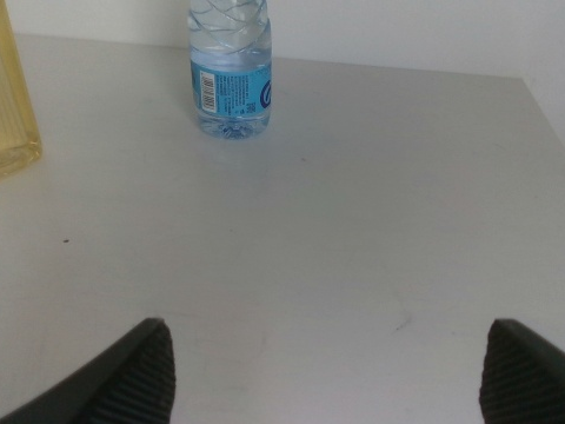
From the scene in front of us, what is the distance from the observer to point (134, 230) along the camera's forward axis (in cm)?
35.6

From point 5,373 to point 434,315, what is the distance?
0.743 feet

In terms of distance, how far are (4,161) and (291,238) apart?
22.0 centimetres

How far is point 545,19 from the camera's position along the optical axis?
57.1cm

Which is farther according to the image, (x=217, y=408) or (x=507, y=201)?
(x=507, y=201)

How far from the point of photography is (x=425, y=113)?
52.9cm

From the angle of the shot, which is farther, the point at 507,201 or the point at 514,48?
the point at 514,48

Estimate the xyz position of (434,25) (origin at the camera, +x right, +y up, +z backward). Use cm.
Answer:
(16.7, 20.5, -58.4)

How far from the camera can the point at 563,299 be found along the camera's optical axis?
320mm

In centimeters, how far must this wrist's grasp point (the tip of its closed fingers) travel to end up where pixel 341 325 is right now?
18.0

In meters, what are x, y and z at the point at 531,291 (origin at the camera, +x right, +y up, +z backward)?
(0.153, -0.049, -0.325)

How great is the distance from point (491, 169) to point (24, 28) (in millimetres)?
535

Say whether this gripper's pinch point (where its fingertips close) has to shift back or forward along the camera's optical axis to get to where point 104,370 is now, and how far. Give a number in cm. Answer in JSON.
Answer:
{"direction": "back", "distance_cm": 2.7}

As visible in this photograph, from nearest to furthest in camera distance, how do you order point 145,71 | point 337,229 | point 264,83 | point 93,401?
point 93,401, point 337,229, point 264,83, point 145,71

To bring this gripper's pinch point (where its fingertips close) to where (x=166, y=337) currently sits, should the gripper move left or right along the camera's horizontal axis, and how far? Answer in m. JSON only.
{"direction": "left", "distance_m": 0.035}

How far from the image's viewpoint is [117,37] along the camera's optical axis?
0.622 meters

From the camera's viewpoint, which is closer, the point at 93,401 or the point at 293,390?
the point at 93,401

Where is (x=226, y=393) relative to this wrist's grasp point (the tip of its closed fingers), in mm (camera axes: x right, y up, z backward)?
(-37, -55, -138)

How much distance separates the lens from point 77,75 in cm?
55.8

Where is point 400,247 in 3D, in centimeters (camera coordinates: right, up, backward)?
(7.9, -2.4, -35.3)

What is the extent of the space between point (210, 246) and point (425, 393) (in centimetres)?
16.0

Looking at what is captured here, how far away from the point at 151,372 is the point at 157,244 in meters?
0.249

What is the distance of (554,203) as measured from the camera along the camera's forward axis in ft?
1.336

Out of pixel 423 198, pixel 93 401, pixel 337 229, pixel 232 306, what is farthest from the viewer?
pixel 423 198

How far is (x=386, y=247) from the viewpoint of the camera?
353mm

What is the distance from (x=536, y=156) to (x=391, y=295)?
0.790 feet

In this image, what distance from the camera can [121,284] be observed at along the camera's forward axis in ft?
1.032
